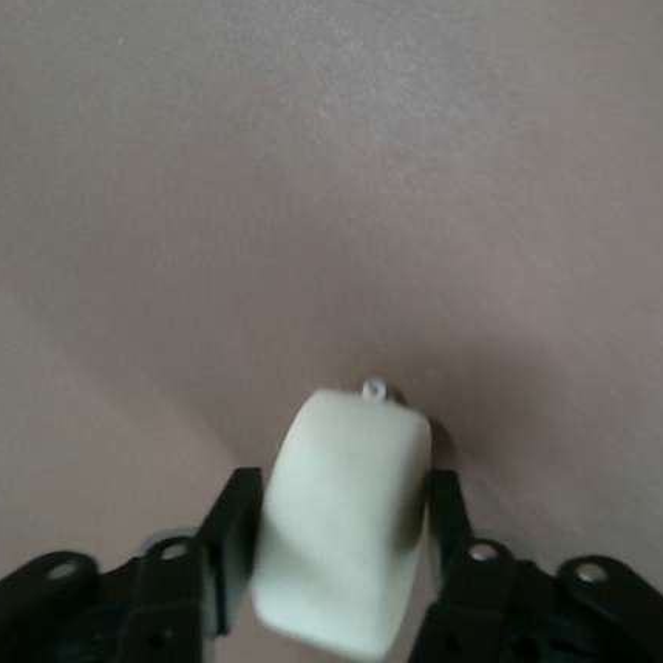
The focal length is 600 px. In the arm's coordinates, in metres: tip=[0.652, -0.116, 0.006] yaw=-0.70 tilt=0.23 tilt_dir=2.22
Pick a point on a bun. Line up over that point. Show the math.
Bun: pixel (346, 532)
Where the gripper would land: (342, 525)
Offset right in the image ≈ 0.010 m
Offset up in the image ≈ 0.013 m
Image right, in the arm's axes = (cos(yaw), sin(yaw)) = (cos(-0.70), sin(-0.70)) = (0.765, -0.644)
Image up, in the arm's axes = (-sin(yaw), cos(yaw)) = (0.644, 0.765)
Move = offset right · image right + offset up · image up = 0.010 · (0.765, -0.644) + 0.013 · (0.644, 0.765) = (0.016, 0.004) m
Target = tip + move = (0.652, -0.116) + (0.016, 0.004) = (0.668, -0.112) m
Length of the move = √(0.016² + 0.004²) = 0.016 m
Lined up to begin with (within 0.02 m)? 0.016 < 0.02, so yes
